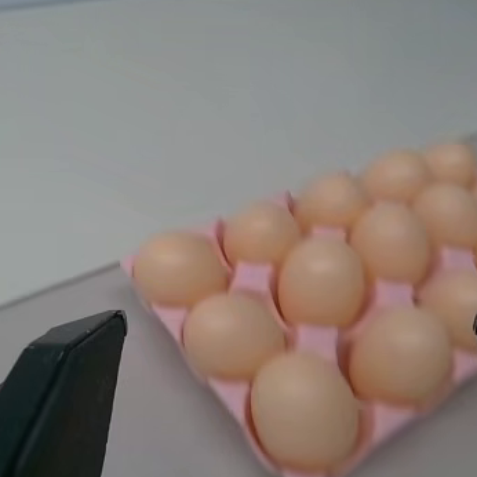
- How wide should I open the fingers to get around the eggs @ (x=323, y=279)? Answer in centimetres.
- 3.9 cm
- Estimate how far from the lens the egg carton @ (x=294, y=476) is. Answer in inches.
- 7.5 in
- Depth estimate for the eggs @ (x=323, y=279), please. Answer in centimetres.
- 23.2 cm
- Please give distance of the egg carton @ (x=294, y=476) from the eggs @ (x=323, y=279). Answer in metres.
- 0.084 m
